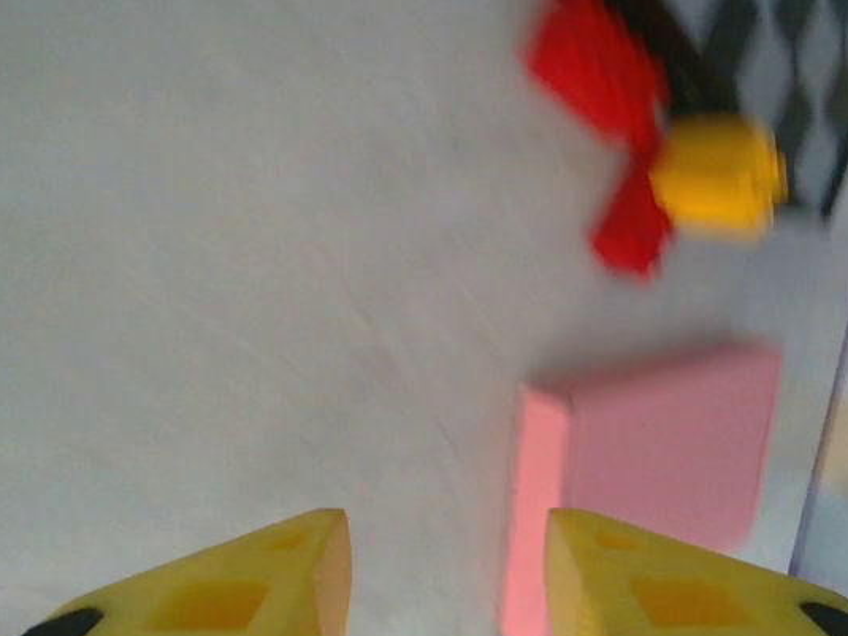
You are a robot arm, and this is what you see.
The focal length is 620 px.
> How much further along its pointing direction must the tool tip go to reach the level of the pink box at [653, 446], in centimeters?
around 18.2 cm
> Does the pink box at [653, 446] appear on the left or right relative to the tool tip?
right
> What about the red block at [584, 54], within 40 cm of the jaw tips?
yes
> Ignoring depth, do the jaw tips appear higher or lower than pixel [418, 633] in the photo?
higher
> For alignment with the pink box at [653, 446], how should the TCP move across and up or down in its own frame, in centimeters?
right by 10.6 cm, down by 12.8 cm
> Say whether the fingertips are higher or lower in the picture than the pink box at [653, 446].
lower
